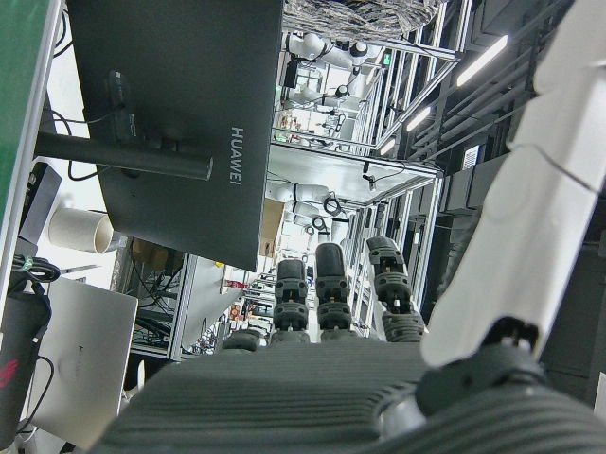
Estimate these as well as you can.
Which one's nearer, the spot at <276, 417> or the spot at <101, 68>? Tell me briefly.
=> The spot at <276, 417>, it seems.
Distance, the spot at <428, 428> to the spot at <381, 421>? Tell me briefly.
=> That's roughly 1.4 cm.
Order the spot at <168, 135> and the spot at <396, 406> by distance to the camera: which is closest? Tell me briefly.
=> The spot at <396, 406> is nearer the lens.
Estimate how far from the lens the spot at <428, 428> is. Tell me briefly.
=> The depth is 7.3 cm.
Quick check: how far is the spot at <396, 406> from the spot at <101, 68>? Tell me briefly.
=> Around 72.5 cm, point to point.
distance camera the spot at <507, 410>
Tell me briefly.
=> That's 6.9 cm.
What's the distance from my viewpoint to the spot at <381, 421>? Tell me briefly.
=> The depth is 8.5 cm.
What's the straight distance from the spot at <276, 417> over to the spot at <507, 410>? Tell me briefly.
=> About 4.3 cm, straight-line.
